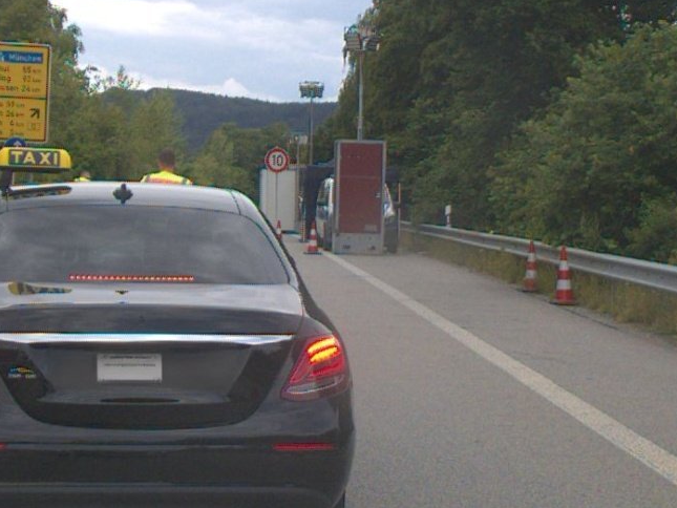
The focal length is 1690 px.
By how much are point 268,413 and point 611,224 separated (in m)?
19.8

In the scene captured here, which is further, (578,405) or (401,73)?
(401,73)

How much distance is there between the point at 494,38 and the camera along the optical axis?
147ft

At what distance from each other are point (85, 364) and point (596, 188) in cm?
1986

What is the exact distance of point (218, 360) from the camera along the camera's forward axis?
20.7ft

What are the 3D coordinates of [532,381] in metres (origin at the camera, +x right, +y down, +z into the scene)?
(1.51, 0.96, 13.58)

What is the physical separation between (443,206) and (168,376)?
40203mm

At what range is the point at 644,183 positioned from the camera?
2466 cm

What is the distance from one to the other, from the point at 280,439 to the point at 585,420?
5633mm

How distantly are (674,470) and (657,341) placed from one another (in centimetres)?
846

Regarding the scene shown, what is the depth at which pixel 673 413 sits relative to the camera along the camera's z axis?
11997 mm

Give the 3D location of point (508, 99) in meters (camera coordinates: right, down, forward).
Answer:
(4.24, -3.71, 42.76)

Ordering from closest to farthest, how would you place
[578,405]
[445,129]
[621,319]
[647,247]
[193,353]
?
[193,353] < [578,405] < [621,319] < [647,247] < [445,129]

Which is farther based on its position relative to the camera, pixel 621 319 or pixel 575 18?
pixel 575 18

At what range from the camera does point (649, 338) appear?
18.3 meters

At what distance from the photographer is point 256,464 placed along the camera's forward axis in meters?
6.13

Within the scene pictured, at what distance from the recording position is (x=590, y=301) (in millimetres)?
23573

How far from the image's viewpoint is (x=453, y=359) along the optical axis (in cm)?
1525

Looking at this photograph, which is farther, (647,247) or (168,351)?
(647,247)

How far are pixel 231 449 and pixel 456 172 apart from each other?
41.7m

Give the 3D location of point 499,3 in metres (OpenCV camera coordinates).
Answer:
(4.07, -6.07, 43.31)

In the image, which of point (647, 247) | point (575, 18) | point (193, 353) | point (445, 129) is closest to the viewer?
point (193, 353)

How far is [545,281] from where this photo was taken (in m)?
26.8
